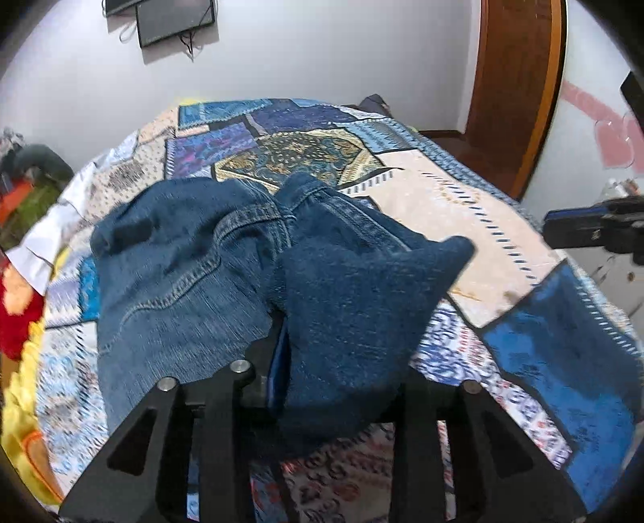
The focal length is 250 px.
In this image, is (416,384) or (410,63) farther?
(410,63)

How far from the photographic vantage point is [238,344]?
4.79 inches

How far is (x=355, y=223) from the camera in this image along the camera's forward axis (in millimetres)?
155

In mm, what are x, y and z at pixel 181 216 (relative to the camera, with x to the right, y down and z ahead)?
(-99, -30, 153)

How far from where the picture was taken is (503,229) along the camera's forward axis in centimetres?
22.5

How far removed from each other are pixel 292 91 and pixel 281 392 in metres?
1.561

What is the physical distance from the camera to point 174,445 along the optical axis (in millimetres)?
44

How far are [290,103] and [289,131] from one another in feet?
0.807

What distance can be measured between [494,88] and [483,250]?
205.7 cm

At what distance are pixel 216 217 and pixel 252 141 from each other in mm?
271

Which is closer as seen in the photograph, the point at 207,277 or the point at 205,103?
the point at 207,277

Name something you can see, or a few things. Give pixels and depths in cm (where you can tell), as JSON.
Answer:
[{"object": "door", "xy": [514, 80]}, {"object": "blue denim jacket", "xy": [181, 273], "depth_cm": 14.7}, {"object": "patchwork bedspread", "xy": [462, 225], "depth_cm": 23.7}]

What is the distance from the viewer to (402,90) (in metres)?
1.414

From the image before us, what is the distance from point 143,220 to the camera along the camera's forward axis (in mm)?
156

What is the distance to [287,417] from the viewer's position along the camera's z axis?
0.064 m

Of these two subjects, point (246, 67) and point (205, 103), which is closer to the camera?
point (205, 103)

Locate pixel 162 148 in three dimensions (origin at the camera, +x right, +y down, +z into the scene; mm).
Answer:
(-375, -261, 451)

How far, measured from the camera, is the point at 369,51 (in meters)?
1.134
